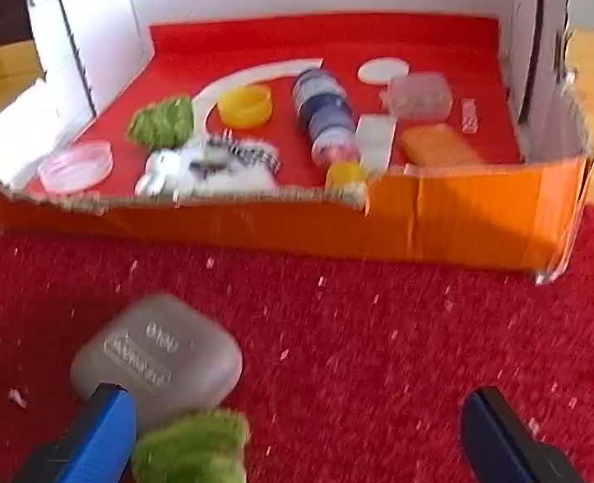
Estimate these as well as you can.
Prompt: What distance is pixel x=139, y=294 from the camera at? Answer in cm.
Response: approx. 19.8 centimetres

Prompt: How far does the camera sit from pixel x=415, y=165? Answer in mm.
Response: approx. 225 millimetres

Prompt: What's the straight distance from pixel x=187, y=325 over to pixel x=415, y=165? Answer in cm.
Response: approx. 12.6 centimetres

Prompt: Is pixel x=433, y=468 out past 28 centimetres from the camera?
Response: no

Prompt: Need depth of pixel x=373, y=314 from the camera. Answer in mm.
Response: approx. 178 millimetres

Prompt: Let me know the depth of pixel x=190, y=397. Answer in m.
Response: approx. 0.143 metres

